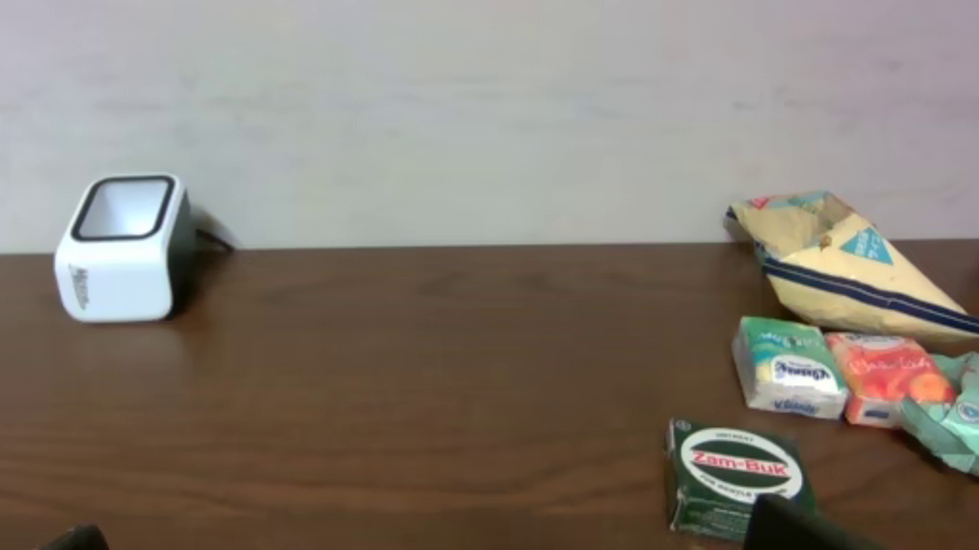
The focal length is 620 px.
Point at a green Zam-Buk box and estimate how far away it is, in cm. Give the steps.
Position in the image: (731, 476)
Opposite edges: (671, 475), (813, 496)
Size in pixels = √((813 − 671)² + (496 − 475)²) = 144 px
Physical size ≈ 6.6 cm
Depth = focal length × physical size / size in pixels = 620 × 6.6 / 144 = 28.4 cm
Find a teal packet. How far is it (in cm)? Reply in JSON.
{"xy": [972, 398], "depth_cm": 34.5}
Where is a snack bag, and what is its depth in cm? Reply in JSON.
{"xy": [840, 258], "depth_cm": 40.7}
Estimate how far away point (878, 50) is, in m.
0.526
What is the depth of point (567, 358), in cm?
44.6
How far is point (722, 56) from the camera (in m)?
0.530
